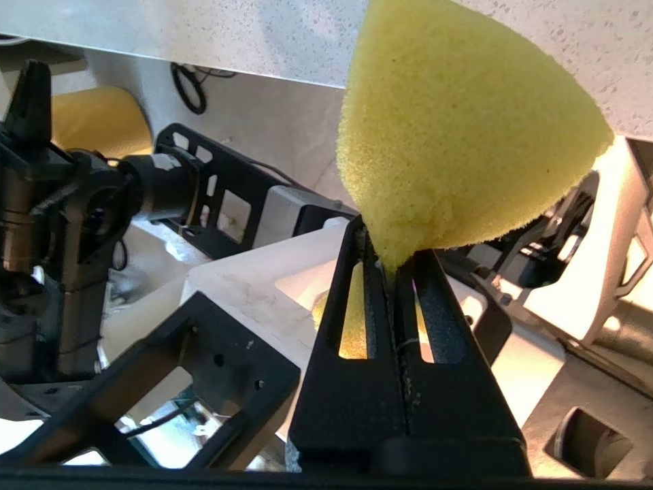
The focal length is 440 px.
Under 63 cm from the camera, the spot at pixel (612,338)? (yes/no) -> No
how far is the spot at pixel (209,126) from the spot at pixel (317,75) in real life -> About 163.3 cm apart.
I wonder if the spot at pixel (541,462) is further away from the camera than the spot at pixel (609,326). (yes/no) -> No
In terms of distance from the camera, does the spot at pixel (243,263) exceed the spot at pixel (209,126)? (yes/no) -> No
